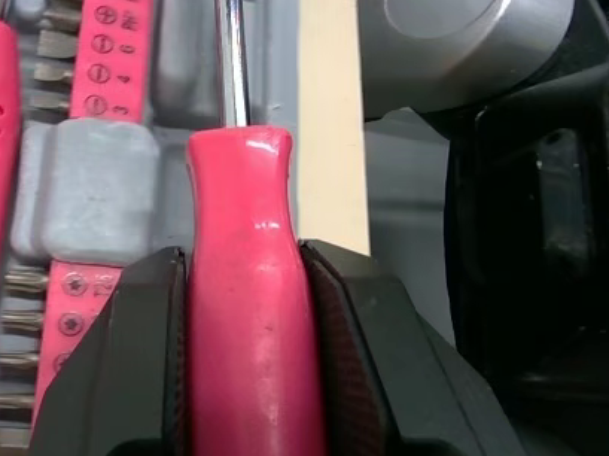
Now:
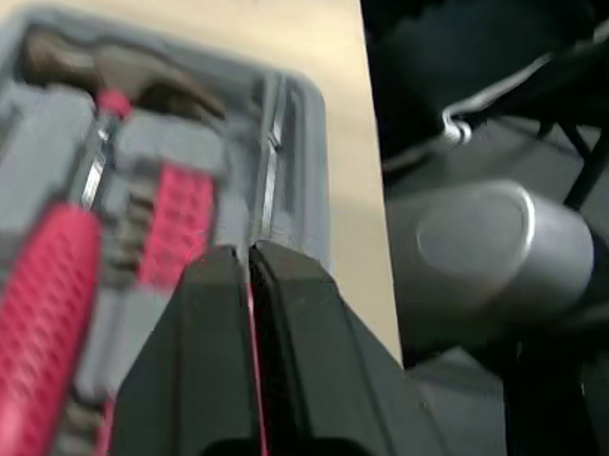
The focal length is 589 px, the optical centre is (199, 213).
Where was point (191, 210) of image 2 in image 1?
[129, 7]
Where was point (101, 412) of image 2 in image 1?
[45, 267]
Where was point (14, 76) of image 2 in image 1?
out of view
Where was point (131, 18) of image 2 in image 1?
out of view
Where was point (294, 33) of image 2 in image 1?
out of view
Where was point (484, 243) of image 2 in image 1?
[459, 5]
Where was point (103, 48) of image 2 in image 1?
out of view
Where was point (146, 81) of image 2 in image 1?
out of view
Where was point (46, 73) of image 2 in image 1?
out of view
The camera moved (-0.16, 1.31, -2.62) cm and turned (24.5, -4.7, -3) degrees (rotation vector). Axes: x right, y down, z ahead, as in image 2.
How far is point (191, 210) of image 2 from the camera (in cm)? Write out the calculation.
In image 1: (129, 7)
Lens distortion: small
Corrected for the turn = (129, 7) rotated by (-24.5, 4.7, 3) degrees = (185, 265)
Shift in y = 265 - 210 = 55 px
Pixels from centre = 265 - 213 = 52 px
Depth = (focal length · move down - pixels from centre · move ahead) / shift = (589 · 1.31 - 52 · (-2.62)) / 55 = (771.59 - (-136.24)) / 55 = 907.83 / 55 = 16.5 cm
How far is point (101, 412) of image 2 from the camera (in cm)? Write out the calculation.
In image 1: (45, 267)
Lens distortion: small
Corrected for the turn = (45, 267) rotated by (-24.5, 4.7, 3) degrees = (68, 537)
Shift in y = 537 - 412 = 125 px
Pixels from centre = 537 - 213 = 324 px
Depth = (focal length · move down - pixels from centre · move ahead) / shift = (589 · 1.31 - 324 · (-2.62)) / 125 = (771.59 - (-848.88)) / 125 = 1620.47 / 125 = 13.0 cm
